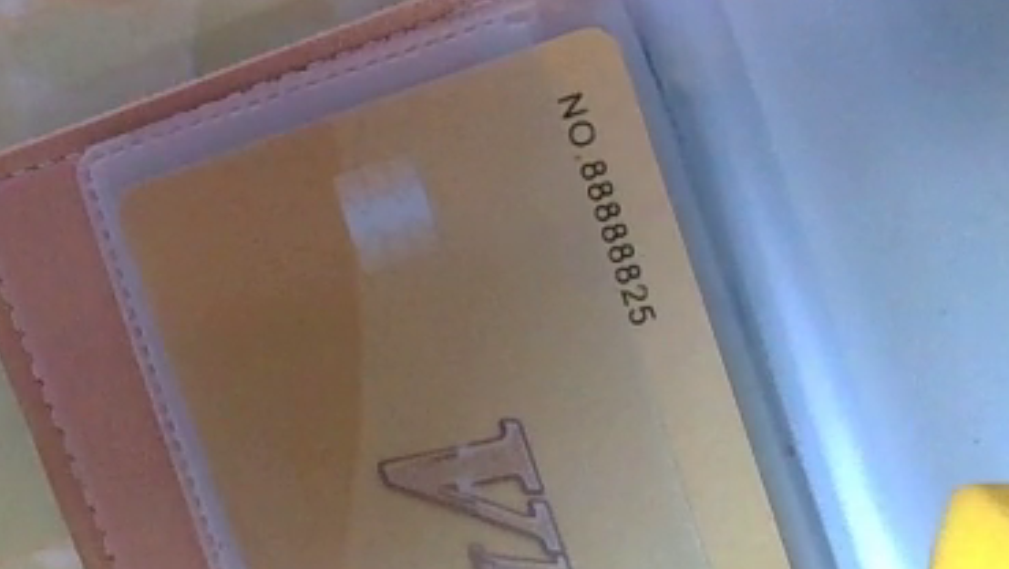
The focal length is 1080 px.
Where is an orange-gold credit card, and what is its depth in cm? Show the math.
Position in the image: (422, 326)
Endpoints: (220, 568), (733, 401)
Size in pixels = √((733 − 220)² + (568 − 401)²) = 539 px
True size ≈ 5.8 cm
Depth = focal length × true size ÷ size in pixels = 1080 × 5.8 ÷ 539 = 11.6 cm
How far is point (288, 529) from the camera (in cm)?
11.5
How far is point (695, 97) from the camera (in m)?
0.115
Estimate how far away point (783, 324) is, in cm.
11.6
